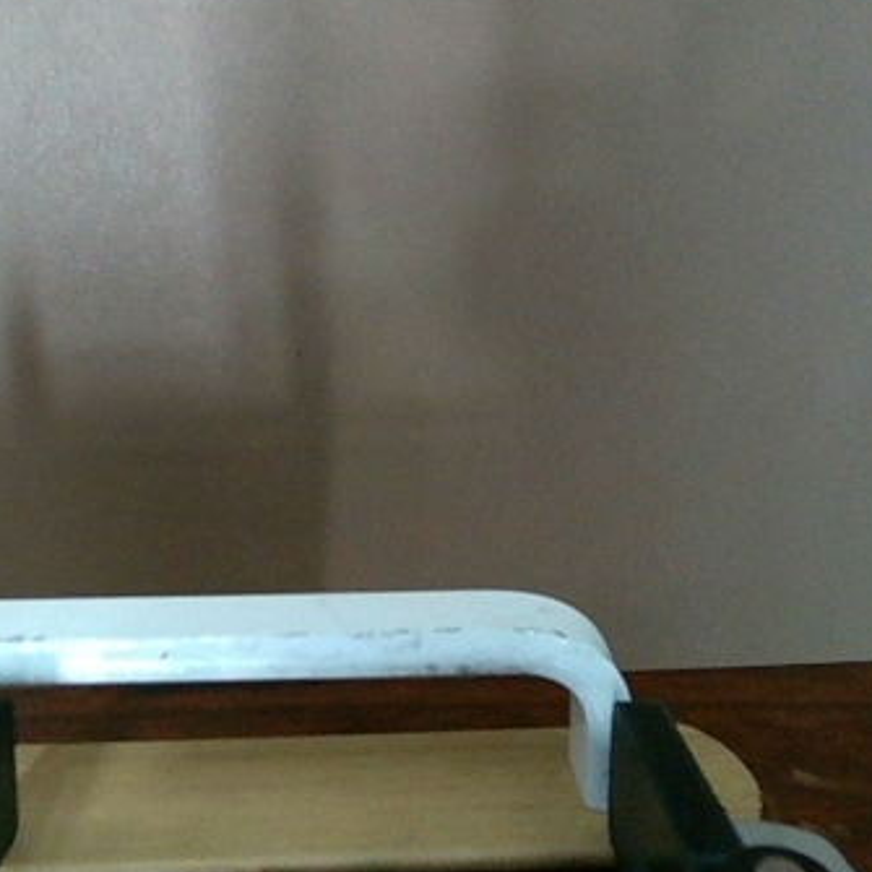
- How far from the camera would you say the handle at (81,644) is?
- 5.6 inches
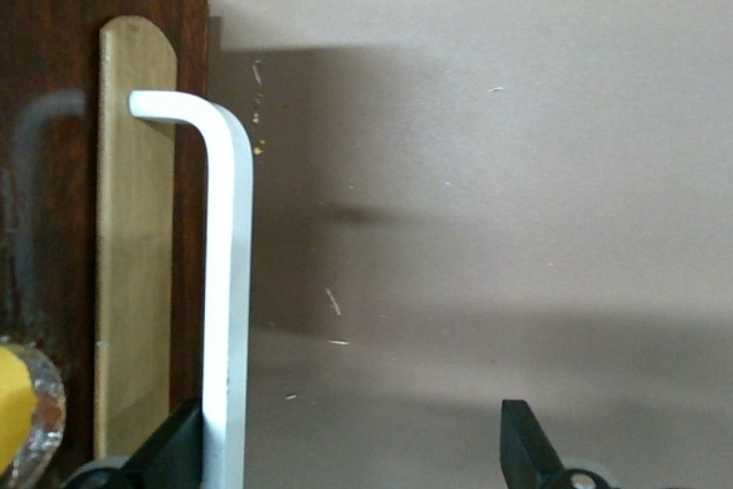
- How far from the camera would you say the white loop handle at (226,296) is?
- 5.0 inches
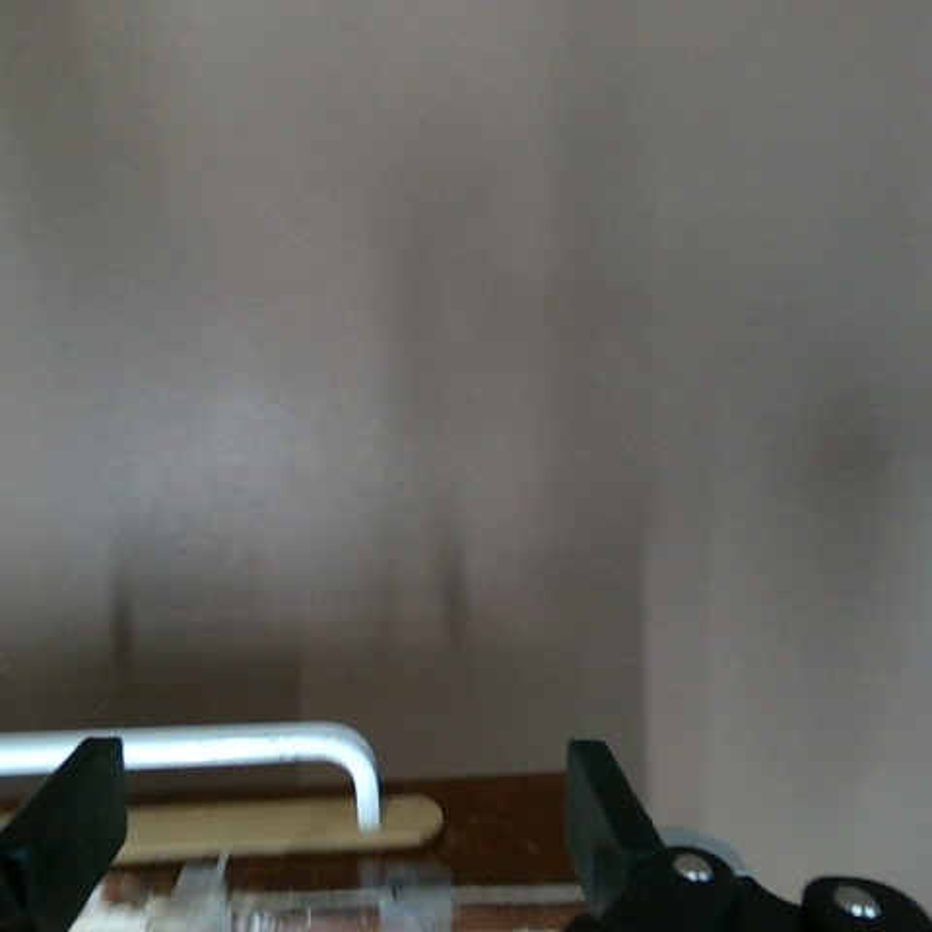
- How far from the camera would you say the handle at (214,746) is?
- 10.1 inches
